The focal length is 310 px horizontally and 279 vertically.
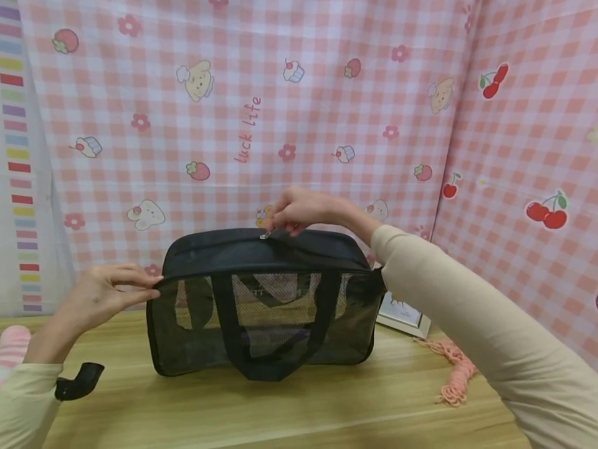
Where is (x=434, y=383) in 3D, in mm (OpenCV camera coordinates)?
(237, 310, 563)

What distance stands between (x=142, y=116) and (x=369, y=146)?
464mm

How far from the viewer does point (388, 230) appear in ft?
1.127

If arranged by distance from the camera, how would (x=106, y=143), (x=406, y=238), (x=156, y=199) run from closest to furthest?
(x=406, y=238) < (x=106, y=143) < (x=156, y=199)

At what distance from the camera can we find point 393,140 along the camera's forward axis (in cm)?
69.5

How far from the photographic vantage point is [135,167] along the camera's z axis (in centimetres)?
58.4

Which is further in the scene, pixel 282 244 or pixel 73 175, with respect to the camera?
pixel 73 175

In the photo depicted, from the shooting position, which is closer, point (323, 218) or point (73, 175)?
point (323, 218)

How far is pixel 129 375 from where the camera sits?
510mm

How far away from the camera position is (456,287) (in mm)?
286

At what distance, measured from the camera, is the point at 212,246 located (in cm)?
46.0

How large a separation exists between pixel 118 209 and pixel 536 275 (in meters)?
0.783

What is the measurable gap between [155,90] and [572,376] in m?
0.675

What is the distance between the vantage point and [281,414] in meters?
0.470

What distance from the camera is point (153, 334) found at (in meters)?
0.456

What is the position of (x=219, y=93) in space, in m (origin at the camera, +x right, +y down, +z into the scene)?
(-0.151, -0.278, 0.585)

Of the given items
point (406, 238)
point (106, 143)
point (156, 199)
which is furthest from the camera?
point (156, 199)

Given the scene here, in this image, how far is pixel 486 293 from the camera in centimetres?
27.8

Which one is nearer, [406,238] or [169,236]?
[406,238]

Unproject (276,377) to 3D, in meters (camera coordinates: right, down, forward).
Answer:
(-0.037, 0.271, 0.494)

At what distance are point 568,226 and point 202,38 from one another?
70.3 cm

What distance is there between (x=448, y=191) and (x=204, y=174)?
569 mm

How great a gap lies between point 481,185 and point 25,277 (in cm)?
97.6
